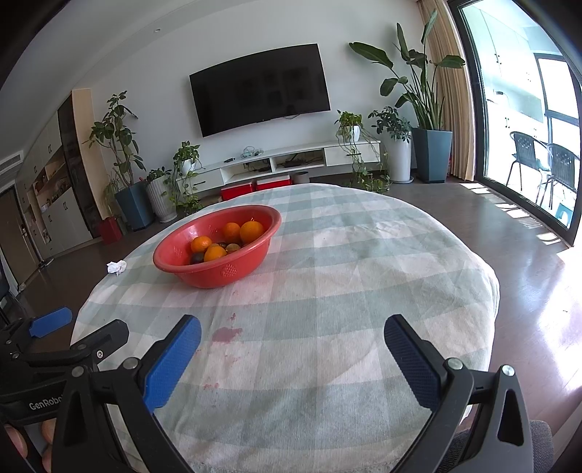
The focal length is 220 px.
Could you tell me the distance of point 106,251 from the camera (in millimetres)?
1986

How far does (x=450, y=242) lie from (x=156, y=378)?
36.0 cm

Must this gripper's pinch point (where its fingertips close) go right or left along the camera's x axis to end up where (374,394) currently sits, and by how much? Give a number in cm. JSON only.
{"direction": "right", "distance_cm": 6.2}

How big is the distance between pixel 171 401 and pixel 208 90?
2514 mm

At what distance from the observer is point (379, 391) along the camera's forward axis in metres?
0.138

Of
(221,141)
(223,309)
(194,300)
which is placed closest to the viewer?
(223,309)

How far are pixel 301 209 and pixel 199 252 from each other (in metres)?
0.236

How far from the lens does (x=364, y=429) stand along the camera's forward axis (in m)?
0.114

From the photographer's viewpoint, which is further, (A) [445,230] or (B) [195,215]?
(B) [195,215]

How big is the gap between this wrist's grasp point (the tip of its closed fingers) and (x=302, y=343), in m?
0.082

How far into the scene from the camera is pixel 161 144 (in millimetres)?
2049

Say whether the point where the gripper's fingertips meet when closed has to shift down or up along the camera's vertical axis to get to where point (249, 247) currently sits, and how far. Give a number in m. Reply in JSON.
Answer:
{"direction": "up", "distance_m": 0.043}

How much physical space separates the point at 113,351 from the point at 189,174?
2.203 m

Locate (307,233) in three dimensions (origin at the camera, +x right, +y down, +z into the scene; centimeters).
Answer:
(2.7, -3.3, 37.4)

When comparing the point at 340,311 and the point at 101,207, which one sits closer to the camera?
the point at 340,311

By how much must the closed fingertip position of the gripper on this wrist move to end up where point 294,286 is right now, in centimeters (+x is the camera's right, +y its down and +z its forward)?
(0.2, 0.4, 13.7)

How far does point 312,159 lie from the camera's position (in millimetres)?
2121

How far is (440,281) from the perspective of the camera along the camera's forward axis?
0.214m

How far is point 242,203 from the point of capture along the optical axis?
1.905 ft

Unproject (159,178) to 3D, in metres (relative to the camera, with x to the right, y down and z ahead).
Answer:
(-1.390, -0.787, 1.954)

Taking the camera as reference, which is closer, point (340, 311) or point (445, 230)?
point (340, 311)

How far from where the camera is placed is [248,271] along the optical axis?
28.4 cm

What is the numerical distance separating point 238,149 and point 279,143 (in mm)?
445

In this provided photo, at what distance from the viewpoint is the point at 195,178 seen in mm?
1982

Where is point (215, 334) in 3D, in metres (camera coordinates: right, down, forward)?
(-0.081, 0.088, 0.219)

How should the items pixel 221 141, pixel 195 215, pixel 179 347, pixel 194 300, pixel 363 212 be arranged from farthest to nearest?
pixel 221 141 > pixel 195 215 > pixel 363 212 > pixel 194 300 > pixel 179 347

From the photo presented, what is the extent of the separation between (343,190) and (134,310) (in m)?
0.517
